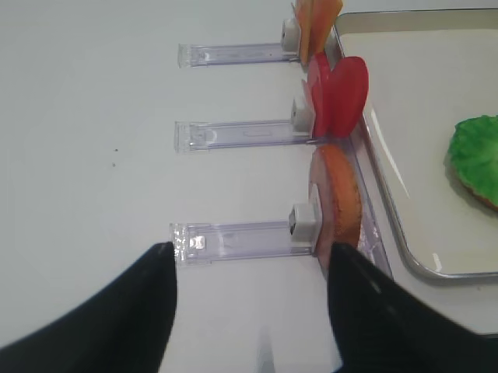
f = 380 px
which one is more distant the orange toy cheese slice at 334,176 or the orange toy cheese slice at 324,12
The orange toy cheese slice at 324,12
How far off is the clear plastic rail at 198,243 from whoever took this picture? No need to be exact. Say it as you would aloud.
Three hundred thirty-eight millimetres
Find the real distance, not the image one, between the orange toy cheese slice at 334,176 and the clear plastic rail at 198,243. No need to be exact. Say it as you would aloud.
One hundred forty-one millimetres
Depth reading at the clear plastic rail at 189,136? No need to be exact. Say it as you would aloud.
Four hundred thirteen millimetres
